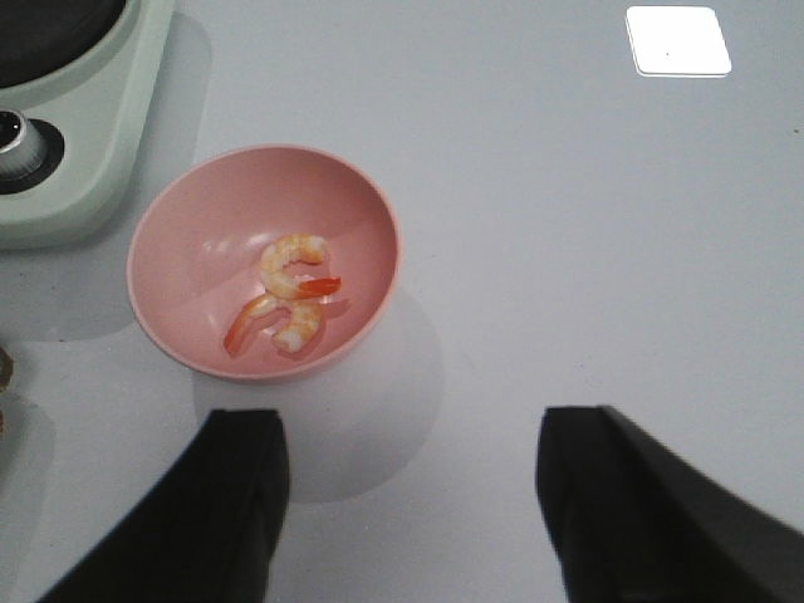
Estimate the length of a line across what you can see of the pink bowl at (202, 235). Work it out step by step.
Physical span: about 13.2 cm
Opposite edges: (127, 264), (398, 264)
Apparent span = 398 - 127 = 271 px
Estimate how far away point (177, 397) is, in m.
0.336
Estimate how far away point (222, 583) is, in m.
0.078
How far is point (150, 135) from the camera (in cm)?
41.8
